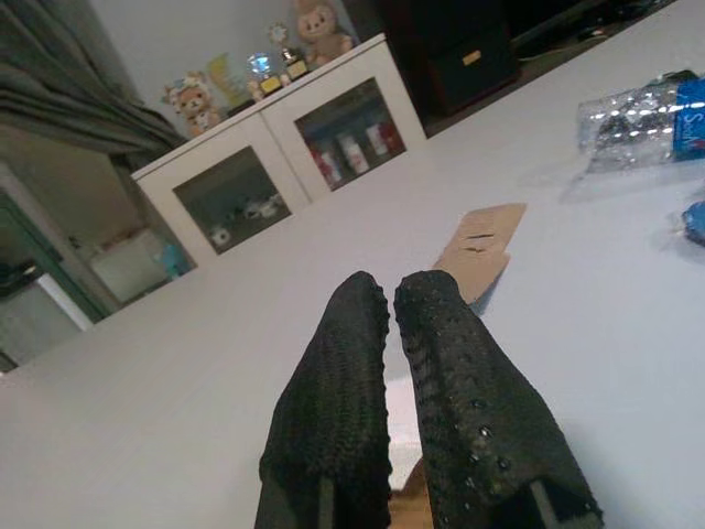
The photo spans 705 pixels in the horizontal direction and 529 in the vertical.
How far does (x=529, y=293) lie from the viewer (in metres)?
0.274

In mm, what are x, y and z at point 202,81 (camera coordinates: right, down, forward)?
(-423, -501, 1225)

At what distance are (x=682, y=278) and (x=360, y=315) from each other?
0.220 metres

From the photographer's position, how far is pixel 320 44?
4.133 ft

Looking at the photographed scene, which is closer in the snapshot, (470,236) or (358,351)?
(358,351)

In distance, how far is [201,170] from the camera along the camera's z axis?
3.526 feet

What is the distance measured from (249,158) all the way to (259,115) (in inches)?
4.13

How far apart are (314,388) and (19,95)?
1482 mm

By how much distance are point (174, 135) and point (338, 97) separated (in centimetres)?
54.5

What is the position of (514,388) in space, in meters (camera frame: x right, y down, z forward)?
(0.023, 0.018, 0.064)

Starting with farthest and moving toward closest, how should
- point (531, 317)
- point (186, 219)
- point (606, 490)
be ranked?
point (186, 219), point (531, 317), point (606, 490)

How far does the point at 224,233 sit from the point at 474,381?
1.151 m

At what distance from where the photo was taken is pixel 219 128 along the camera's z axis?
1.052 metres

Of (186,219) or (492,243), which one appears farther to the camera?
(186,219)

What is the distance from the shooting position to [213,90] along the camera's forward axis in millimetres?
1245

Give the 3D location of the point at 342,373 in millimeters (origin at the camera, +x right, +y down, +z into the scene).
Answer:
(-2, 17, 68)

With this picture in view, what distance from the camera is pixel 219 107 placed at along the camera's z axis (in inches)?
49.29

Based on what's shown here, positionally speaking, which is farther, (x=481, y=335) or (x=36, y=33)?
(x=36, y=33)

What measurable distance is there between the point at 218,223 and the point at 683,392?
3.571 ft

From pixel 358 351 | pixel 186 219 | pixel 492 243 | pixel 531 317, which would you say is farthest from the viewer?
pixel 186 219

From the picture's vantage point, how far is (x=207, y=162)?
1070 millimetres

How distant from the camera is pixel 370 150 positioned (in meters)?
1.158

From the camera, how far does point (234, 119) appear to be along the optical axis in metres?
1.054
